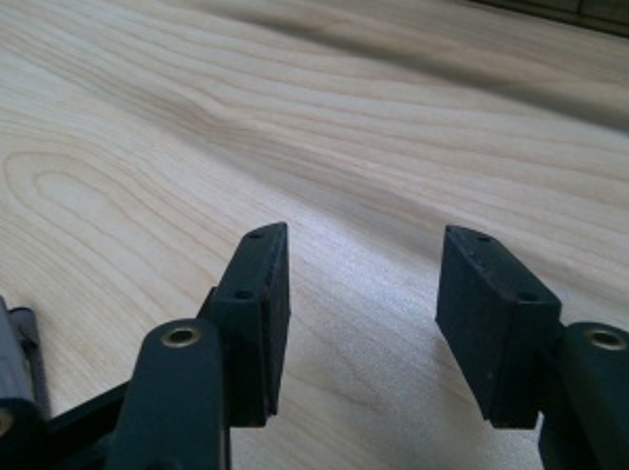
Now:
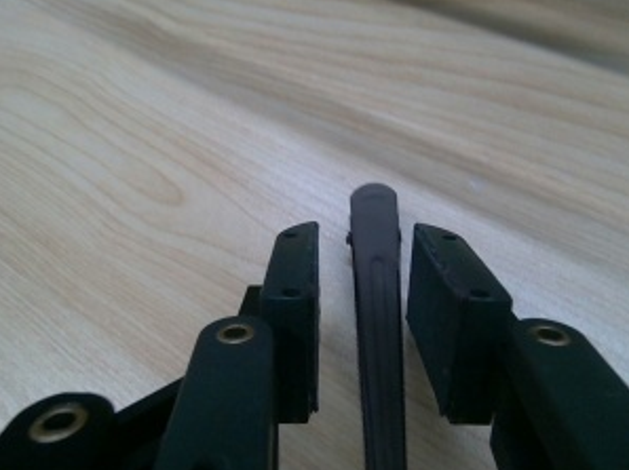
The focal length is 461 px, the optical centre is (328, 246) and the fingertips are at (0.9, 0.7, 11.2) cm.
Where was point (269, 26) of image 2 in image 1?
[320, 109]
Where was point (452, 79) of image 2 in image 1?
[524, 168]
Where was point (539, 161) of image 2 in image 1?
out of view
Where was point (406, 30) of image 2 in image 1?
[468, 113]
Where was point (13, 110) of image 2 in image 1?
[56, 199]
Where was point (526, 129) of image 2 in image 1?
[616, 228]
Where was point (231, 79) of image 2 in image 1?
[281, 166]
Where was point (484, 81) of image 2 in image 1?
[561, 171]
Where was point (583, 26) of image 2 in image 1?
out of view
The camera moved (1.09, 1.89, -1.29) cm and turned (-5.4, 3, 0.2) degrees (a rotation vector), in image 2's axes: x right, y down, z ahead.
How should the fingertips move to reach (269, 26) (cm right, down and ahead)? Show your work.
In image 1: (320, 109)
Lens distortion: small
Corrected for the turn = (320, 109) rotated by (5.4, -3, -0.2) degrees = (295, 60)
Shift in y = 60 − 26 = 34 px
Pixels from centre = 60 − 246 = -186 px
Depth = (focal length × move down − pixels from centre × move ahead) / shift = (461 × 1.89 − (-186) × (-1.29)) / 34 = (871.29 − 239.94) / 34 = 631.35 / 34 = 18.6 cm
Right of the camera = (x − centre x) × depth / focal length = (269 − 328) × 18.6 / 461 = -2.4 cm
Down from the camera = (y − centre y) × depth / focal length = (26 − 246) × 18.6 / 461 = -8.9 cm
From the fingertips = (right, down, depth) − fingertips = (-2.4, -8.9, 18.6) − (0.9, 0.7, 11.2) = (-3.3, -9.6, 7.4) cm
Between the fingers? no
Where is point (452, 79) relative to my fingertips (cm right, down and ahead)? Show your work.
In image 1: (524, 168)
Lens distortion: small
Corrected for the turn = (524, 168) rotated by (5.4, -3, -0.2) degrees = (499, 124)
Shift in x = 499 − 452 = 47 px
Pixels from centre = 499 − 328 = 171 px
Depth = (focal length × move right − pixels from centre × move ahead) / shift = (461 × 1.09 − 171 × (-1.29)) / 47 = (502.49 − (-220.59)) / 47 = 723.08 / 47 = 15.4 cm
Right of the camera = (x − centre x) × depth / focal length = (452 − 328) × 15.4 / 461 = 4.1 cm
Down from the camera = (y − centre y) × depth / focal length = (79 − 246) × 15.4 / 461 = -5.6 cm
From the fingertips = (right, down, depth) − fingertips = (4.1, -5.6, 15.4) − (0.9, 0.7, 11.2) = (3.2, -6.3, 4.2) cm
Between the fingers? no
